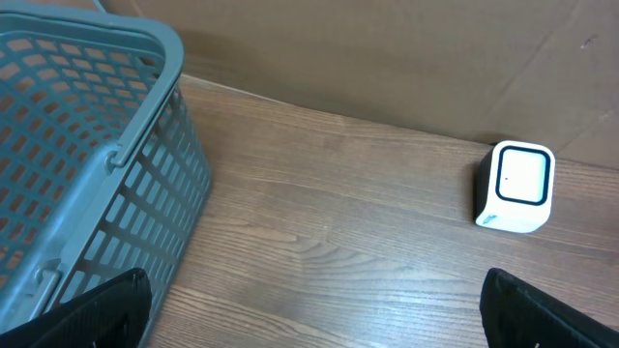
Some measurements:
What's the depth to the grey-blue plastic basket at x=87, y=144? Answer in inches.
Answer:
Looks like 21.2 in.
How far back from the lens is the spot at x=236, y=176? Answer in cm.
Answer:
57.3 cm.
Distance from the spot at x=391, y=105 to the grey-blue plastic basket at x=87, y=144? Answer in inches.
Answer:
Roughly 21.3 in.
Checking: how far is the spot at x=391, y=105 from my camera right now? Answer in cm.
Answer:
57.9 cm.
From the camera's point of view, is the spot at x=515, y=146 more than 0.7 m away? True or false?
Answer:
false
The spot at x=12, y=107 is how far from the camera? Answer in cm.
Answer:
Approximately 41.2 cm.
